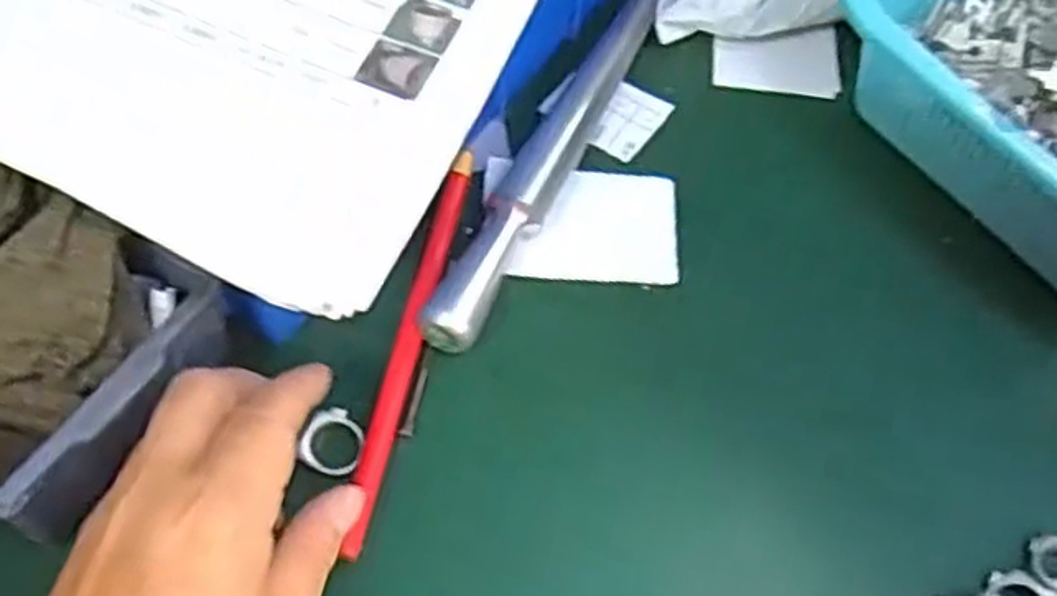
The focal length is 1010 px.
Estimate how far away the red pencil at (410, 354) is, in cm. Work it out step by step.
Edges: (464, 151), (344, 558)
Actual size across the view: about 15.4 cm
Apparent size = sqrt((464 - 344)^2 + (558 - 151)^2) = 424 px
Depth = focal length * actual size / apparent size = 1010 * 15.4 / 424 = 36.7 cm
